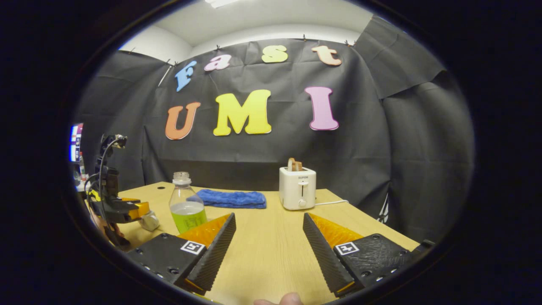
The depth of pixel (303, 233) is 0.30 meters.
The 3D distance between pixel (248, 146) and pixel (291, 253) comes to 0.63 meters.
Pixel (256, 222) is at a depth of 0.38 meters.
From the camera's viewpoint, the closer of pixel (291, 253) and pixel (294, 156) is pixel (291, 253).
